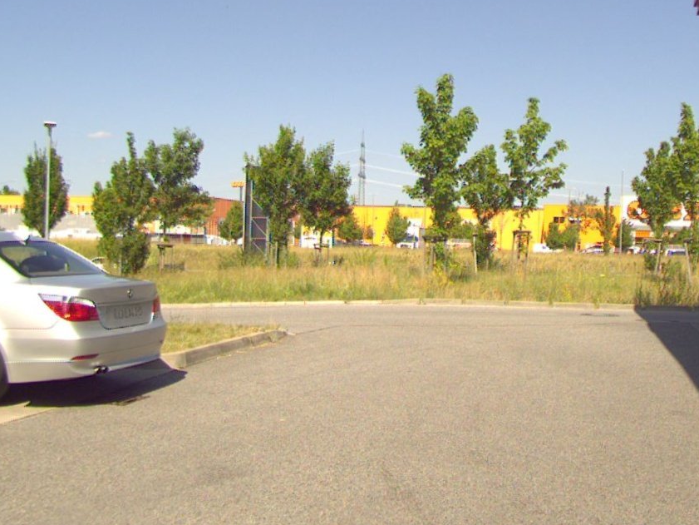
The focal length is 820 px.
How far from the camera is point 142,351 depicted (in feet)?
27.9

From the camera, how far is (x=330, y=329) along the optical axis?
1357cm

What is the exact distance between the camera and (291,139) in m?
30.1

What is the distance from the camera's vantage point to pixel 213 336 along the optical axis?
10.8 metres

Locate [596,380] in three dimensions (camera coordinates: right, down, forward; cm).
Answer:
(266, 122, 880)

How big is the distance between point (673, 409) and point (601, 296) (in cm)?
1398

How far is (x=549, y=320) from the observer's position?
50.6 ft

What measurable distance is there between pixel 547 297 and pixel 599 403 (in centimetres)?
1391

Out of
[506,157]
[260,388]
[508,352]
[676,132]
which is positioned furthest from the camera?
[506,157]

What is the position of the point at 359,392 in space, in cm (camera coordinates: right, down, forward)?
(9, 120, 791)

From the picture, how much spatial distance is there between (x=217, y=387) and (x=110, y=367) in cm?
123

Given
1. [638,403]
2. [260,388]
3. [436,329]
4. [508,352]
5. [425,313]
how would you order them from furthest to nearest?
[425,313] > [436,329] > [508,352] > [260,388] > [638,403]

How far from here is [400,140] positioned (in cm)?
2630

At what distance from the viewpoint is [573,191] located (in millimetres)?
75428

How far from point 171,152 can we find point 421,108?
39.3 ft

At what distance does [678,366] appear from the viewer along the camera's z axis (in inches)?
376

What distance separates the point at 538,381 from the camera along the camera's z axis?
28.4 feet

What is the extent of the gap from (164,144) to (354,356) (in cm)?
2506

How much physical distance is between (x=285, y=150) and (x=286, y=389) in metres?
22.7

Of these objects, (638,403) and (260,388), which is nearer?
(638,403)

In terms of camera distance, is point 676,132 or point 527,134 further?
point 527,134

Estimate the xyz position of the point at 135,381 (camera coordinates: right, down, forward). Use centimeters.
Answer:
(-218, 116, 842)

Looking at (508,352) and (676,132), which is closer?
(508,352)
